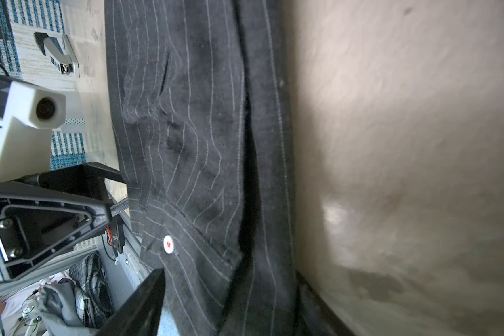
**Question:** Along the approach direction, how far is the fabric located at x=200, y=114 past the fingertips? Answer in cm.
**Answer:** 3.6 centimeters

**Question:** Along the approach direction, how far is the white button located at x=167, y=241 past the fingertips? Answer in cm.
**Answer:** 4.0 centimeters

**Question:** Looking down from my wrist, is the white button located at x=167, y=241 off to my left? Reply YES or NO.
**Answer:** YES

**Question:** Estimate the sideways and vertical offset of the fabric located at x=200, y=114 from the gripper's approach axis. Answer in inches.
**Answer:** left: 0.4 inches / up: 2.7 inches

